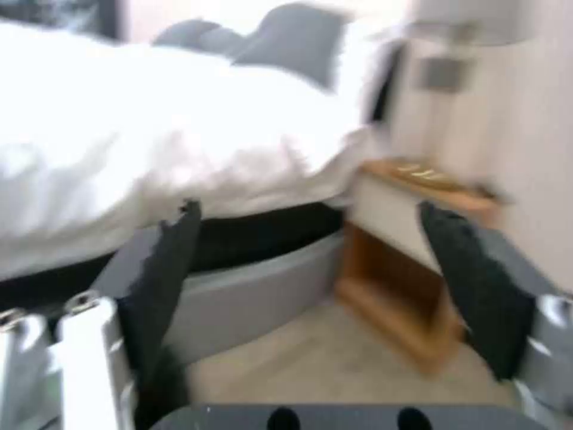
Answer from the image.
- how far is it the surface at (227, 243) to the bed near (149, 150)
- 312 mm.
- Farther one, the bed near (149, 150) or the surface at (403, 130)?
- The surface at (403, 130).
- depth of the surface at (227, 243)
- 832 mm.
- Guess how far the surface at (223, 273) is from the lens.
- 814 mm.
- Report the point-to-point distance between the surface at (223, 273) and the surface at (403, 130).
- 867 mm.
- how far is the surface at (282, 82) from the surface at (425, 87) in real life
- 624 mm.
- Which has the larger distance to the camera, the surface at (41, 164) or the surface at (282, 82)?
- The surface at (282, 82).
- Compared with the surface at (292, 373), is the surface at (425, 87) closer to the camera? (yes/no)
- No.
